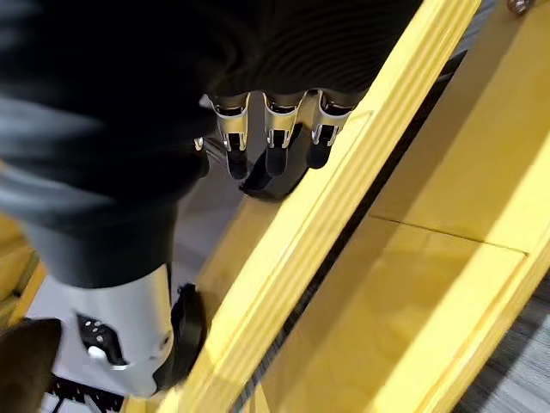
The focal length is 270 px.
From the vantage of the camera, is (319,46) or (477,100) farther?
(477,100)

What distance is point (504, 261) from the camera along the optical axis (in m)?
0.395

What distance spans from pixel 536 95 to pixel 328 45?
60.2 centimetres

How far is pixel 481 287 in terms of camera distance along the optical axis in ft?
1.325

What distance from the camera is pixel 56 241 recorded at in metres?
0.061

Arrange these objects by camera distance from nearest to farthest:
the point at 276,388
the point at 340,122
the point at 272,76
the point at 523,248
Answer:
the point at 272,76 < the point at 340,122 < the point at 523,248 < the point at 276,388

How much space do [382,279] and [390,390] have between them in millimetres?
193

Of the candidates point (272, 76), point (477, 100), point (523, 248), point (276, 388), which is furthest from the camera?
point (276, 388)

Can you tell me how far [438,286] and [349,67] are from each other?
48.9cm

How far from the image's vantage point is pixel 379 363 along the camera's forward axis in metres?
0.488

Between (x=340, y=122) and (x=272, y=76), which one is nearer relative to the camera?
(x=272, y=76)

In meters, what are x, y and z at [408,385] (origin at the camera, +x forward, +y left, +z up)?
(0.434, -0.234, -0.265)

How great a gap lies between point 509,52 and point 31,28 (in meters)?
0.754

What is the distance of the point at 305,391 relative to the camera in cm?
60.6

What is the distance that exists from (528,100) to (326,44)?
0.603 metres

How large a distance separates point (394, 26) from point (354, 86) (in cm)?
1.9

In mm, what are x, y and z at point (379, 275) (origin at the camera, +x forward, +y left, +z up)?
(562, -243, -116)

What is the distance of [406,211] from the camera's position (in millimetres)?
573

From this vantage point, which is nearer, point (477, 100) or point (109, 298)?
point (109, 298)

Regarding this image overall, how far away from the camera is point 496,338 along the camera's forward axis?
0.386m

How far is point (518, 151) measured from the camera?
438 mm

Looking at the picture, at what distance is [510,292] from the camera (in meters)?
0.378

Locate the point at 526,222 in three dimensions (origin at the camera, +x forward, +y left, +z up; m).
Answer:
(0.391, -0.383, -0.004)
